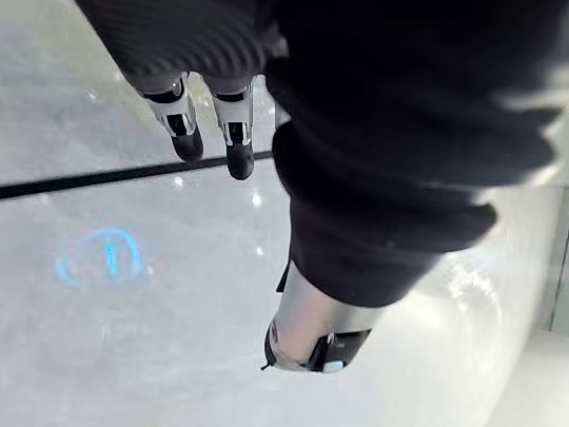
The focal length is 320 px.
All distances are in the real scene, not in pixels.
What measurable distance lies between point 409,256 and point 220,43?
0.203 feet

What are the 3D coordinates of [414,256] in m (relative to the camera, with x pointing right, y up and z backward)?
(0.026, -0.009, -0.064)

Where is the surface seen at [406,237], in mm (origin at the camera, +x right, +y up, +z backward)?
(23, -5, -61)

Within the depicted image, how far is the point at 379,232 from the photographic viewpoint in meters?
0.060

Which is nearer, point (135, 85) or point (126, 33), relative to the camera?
point (126, 33)

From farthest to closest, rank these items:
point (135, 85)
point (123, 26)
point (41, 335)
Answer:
1. point (41, 335)
2. point (135, 85)
3. point (123, 26)

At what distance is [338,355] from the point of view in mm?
103

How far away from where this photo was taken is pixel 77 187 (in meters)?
0.135

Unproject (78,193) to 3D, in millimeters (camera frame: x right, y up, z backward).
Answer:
(-88, 9, -135)

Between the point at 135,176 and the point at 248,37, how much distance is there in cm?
10.7

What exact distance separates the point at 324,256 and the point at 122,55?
0.076m

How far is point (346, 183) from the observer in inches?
2.33

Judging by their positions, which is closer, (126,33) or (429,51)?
(429,51)

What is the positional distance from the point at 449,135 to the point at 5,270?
157 mm

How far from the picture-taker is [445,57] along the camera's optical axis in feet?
0.147

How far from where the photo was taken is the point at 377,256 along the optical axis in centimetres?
6.5

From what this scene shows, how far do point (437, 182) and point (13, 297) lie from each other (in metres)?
0.158

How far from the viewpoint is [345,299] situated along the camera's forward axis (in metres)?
0.076

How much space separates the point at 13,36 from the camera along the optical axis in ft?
0.351

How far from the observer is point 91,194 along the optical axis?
0.453ft

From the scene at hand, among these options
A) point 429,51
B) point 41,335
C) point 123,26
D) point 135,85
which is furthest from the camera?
point 41,335

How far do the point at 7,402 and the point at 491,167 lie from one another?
0.629 feet
